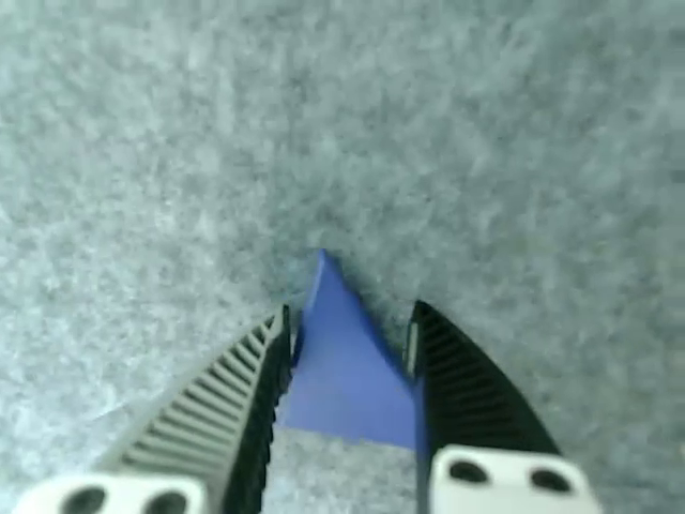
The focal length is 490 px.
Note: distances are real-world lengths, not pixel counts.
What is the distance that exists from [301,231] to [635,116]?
0.222 feet

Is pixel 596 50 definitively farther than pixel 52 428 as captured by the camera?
No

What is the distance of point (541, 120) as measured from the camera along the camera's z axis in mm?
91

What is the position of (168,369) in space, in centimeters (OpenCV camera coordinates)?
(-4.3, 2.8, 12.5)

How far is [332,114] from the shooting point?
9.3cm

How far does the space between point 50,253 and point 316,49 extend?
0.075 m

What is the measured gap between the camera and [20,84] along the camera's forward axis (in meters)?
0.092

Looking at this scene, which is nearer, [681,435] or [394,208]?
[394,208]

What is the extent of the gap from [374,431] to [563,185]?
71 millimetres

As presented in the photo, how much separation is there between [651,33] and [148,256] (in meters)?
0.107

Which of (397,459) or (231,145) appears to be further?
(397,459)

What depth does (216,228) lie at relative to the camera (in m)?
0.106

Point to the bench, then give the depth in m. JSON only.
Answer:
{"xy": [482, 129], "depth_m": 0.092}

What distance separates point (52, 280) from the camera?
114 mm

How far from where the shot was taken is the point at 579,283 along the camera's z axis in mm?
109

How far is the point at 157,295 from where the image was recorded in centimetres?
11.5

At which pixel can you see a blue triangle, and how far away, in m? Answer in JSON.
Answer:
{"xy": [345, 379], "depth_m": 0.114}

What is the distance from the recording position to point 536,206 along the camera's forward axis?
100 mm

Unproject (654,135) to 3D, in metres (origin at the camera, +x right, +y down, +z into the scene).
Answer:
(0.060, -0.024, 0.091)
